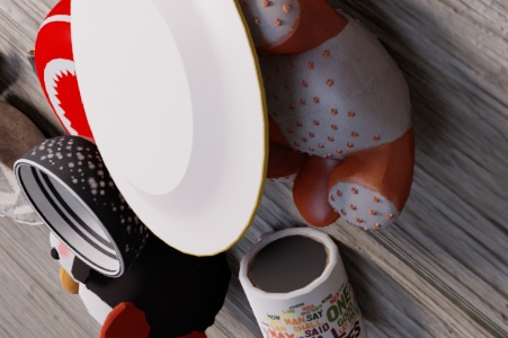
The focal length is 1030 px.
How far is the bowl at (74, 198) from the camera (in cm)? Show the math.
Endpoints: (42, 141), (124, 273)
Actual size ≈ 12.2 cm
Size in the image = √((124 − 42)² + (273 − 141)²) = 155 px
Depth = focal length × actual size / size in the image = 1030 × 12.2 / 155 = 81.1 cm
